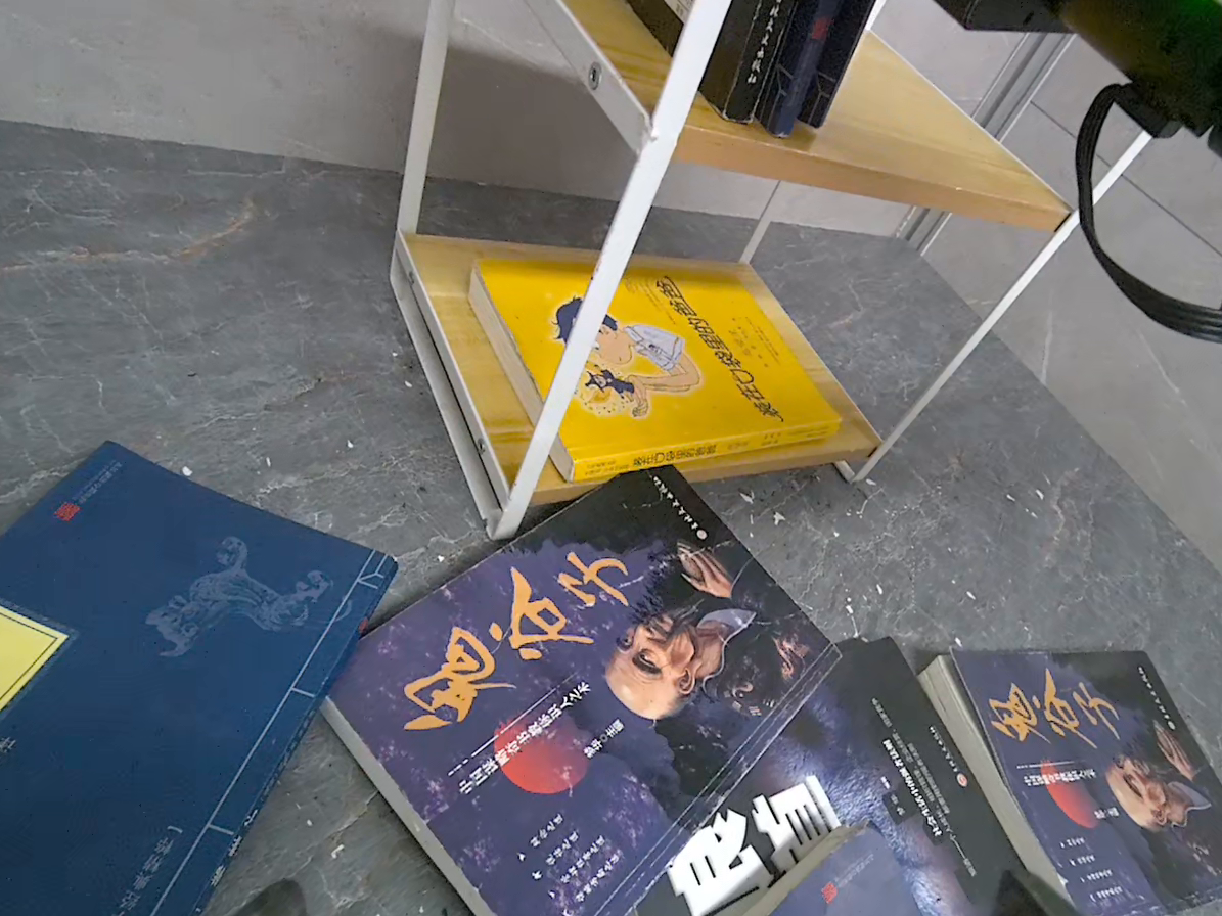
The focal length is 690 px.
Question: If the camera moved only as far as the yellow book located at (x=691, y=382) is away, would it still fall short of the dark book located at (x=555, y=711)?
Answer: No

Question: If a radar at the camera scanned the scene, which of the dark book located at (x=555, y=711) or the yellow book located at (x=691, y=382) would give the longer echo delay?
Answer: The yellow book

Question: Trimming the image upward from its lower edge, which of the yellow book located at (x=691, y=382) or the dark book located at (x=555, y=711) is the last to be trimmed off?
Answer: The yellow book

